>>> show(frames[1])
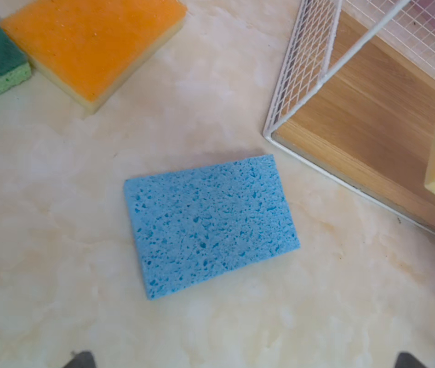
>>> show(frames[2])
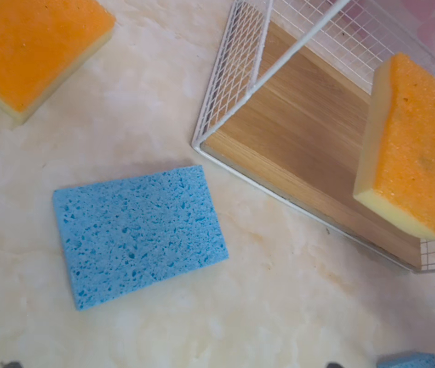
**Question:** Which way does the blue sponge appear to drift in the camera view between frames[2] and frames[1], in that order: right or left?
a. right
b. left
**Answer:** a.

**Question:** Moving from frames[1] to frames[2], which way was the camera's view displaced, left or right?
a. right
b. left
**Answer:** a.

